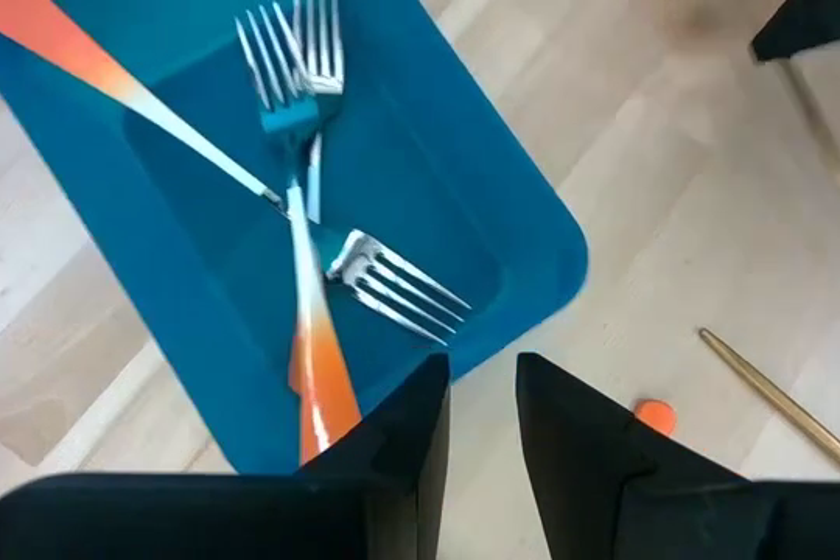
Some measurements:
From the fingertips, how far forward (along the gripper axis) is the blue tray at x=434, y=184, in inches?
roughly 5.1 inches
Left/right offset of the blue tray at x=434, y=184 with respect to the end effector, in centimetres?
1.0 centimetres to the left
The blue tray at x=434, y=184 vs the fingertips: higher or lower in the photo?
higher
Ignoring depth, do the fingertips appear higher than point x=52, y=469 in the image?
yes
